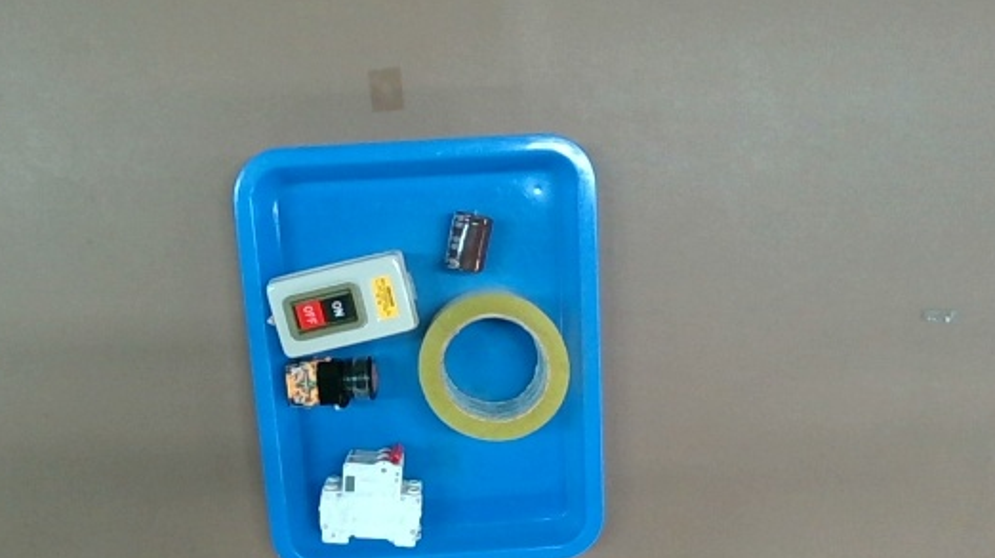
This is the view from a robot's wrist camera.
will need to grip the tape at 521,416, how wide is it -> 10.9 cm
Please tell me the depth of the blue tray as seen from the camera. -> 61.7 cm
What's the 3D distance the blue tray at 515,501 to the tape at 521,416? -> 10.1 cm
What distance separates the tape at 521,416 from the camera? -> 55.0 cm
